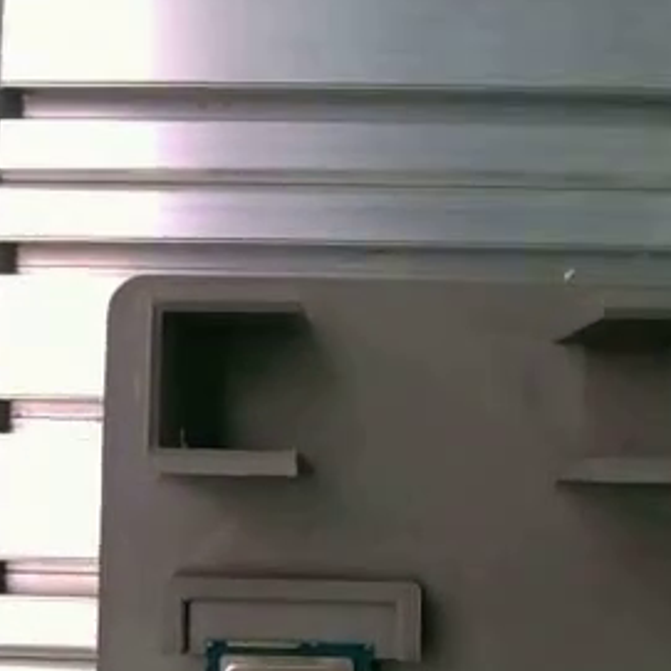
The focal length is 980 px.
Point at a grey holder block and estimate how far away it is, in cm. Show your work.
Location: (214, 607)
Opposite edges: (172, 614), (419, 620)
Size in pixels = sqrt((419 - 172)**2 + (620 - 614)**2) = 247 px
Physical size ~ 5.6 cm
Depth = focal length * physical size / size in pixels = 980 * 5.6 / 247 = 22.2 cm
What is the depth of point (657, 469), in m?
0.19
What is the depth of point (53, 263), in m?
0.25
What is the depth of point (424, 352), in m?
0.23
